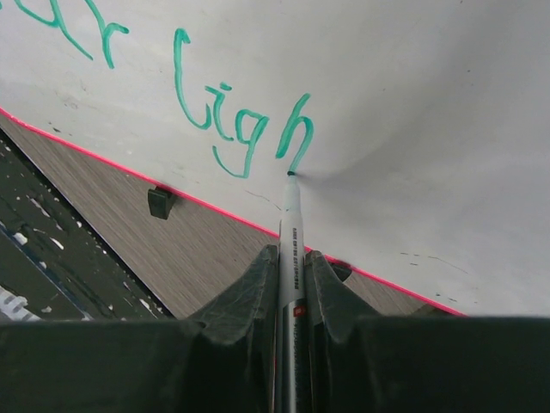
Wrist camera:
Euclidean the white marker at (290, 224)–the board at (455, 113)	7 centimeters.
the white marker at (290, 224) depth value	15 centimeters.
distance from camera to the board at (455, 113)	11 centimeters.
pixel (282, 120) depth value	15 centimeters.
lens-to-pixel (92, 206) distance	32 centimeters.
